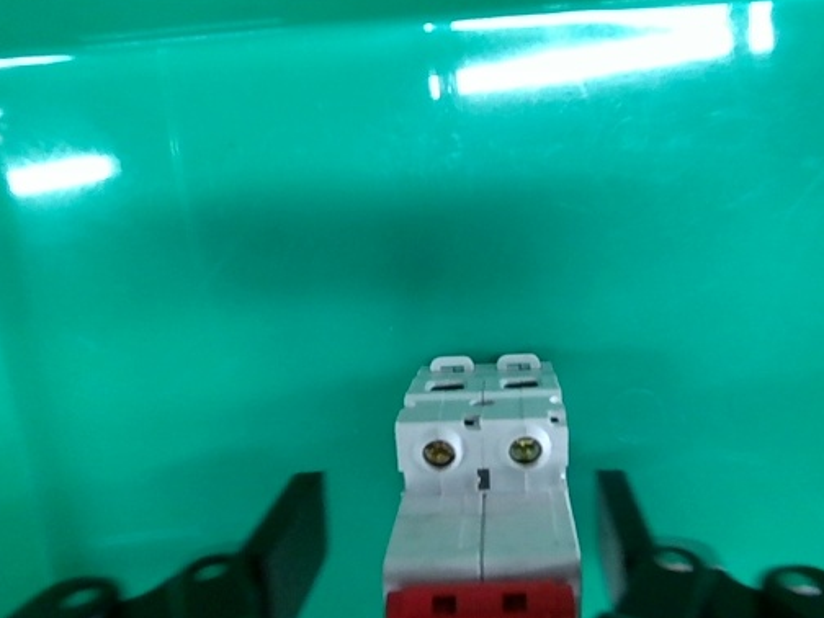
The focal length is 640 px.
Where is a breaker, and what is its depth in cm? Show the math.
Position in the image: (481, 525)
Endpoints: (399, 504), (571, 504)
Size in the image = 571 - 399 = 172 px
Physical size ≈ 3.5 cm
Distance from the camera = focal length * physical size / size in the image = 640 * 3.5 / 172 = 13.0 cm
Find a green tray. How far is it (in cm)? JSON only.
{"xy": [661, 198], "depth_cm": 16.1}
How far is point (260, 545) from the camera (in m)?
0.121
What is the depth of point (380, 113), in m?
0.158
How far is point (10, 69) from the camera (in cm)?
15.6
